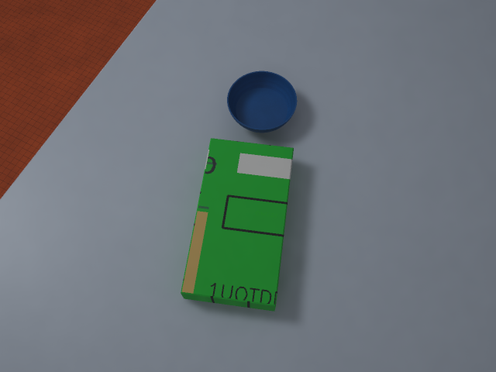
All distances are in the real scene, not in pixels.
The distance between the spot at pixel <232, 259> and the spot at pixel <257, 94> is 0.15 m.
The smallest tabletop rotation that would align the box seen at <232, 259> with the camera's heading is 9 deg.
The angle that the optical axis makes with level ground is 66 deg.
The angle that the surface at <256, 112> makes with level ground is 0 deg.
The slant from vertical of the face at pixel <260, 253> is 90 deg.
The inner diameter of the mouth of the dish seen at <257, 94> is 0.05 m.
